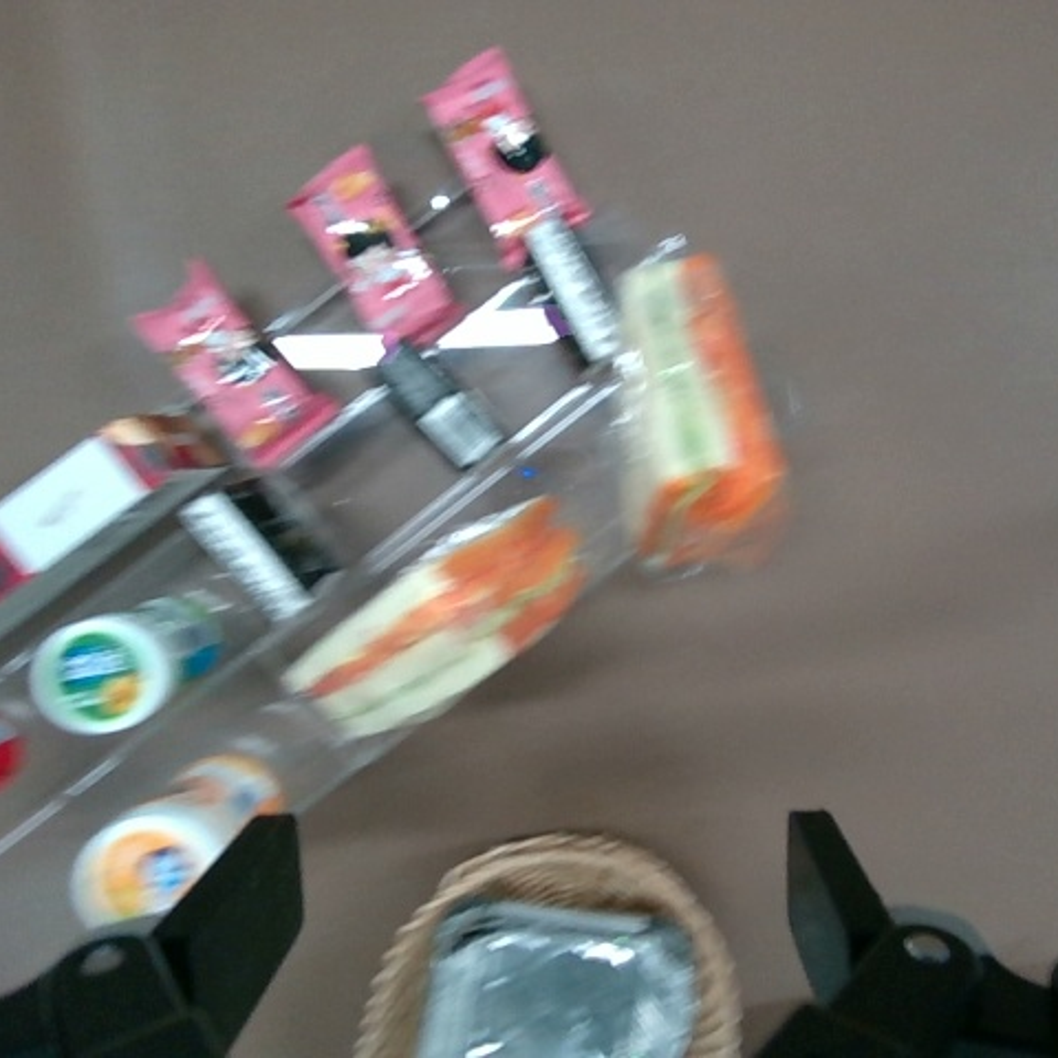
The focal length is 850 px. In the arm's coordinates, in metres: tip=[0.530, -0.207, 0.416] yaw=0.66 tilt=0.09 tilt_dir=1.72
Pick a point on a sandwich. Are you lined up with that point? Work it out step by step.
Sandwich: at (702, 413)
Going straight down, the gripper lands at: (567, 576)
Error right in the picture ≈ 0.057 m
Error up in the picture ≈ 0.090 m
Picture right, in the arm's axes = (cos(yaw), sin(yaw)) = (cos(0.66), sin(0.66)) = (0.790, 0.613)
Picture up, in the arm's axes = (-sin(yaw), cos(yaw)) = (-0.613, 0.790)
Move = error right × picture right + error up × picture up = 0.057 × (0.790, 0.613) + 0.090 × (-0.613, 0.790) = (-0.010, 0.106) m
Target = tip + move = (0.530, -0.207) + (-0.010, 0.106) = (0.520, -0.101) m
Length of the move = √((-0.010)² + 0.106²) = 0.106 m
Lined up (within 0.02 m)? 0.106 ≥ 0.02, so no
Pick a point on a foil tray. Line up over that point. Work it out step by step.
Foil tray: at (545, 984)
Going straight down, the gripper lands at: (567, 576)
Error right in the picture ≈ -0.018 m
Error up in the picture ≈ -0.250 m
Picture right, in the arm's axes = (cos(yaw), sin(yaw)) = (cos(0.66), sin(0.66)) = (0.790, 0.613)
Picture up, in the arm's axes = (-sin(yaw), cos(yaw)) = (-0.613, 0.790)
Move = error right × picture right + error up × picture up = -0.018 × (0.790, 0.613) + (-0.250) × (-0.613, 0.790) = (0.139, -0.209) m
Target = tip + move = (0.530, -0.207) + (0.139, -0.209) = (0.669, -0.416) m
Length of the move = √(0.139² + (-0.209)²) = 0.251 m
Already lined up (within 0.02 m)? 0.251 ≥ 0.02, so no
